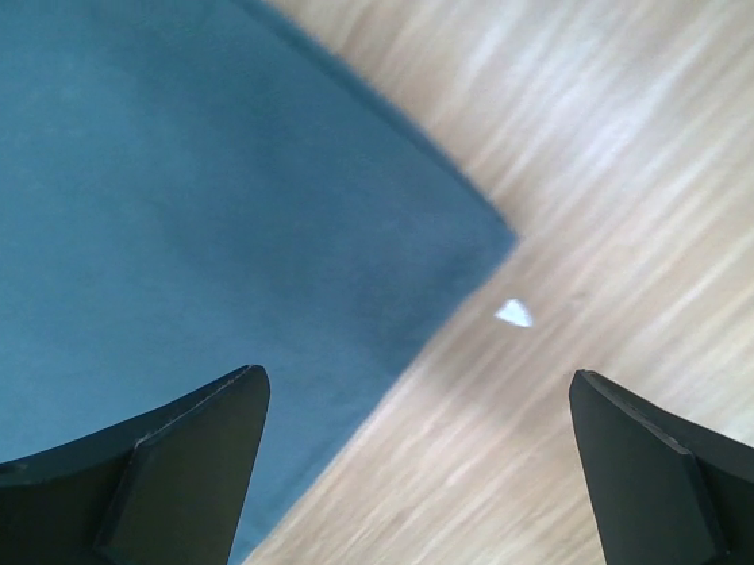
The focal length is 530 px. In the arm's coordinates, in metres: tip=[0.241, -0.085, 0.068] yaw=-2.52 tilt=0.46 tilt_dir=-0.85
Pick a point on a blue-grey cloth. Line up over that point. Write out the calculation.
Blue-grey cloth: pixel (214, 206)
Where the gripper would land: (424, 306)
Offset right in the image ≈ -0.074 m
Offset up in the image ≈ 0.038 m
Image right, in the arm's axes = (cos(yaw), sin(yaw)) = (cos(-2.52), sin(-2.52)) = (-0.813, -0.582)
Image up, in the arm's axes = (-sin(yaw), cos(yaw)) = (0.582, -0.813)
Move = offset right * image right + offset up * image up = -0.074 * (-0.813, -0.582) + 0.038 * (0.582, -0.813) = (0.082, 0.012) m
Goal = tip + move = (0.241, -0.085) + (0.082, 0.012) = (0.323, -0.073) m
Length of the move = sqrt(0.082^2 + 0.012^2) = 0.083 m
Lined up before the move (within 0.02 m)? 0.083 >= 0.02, so no
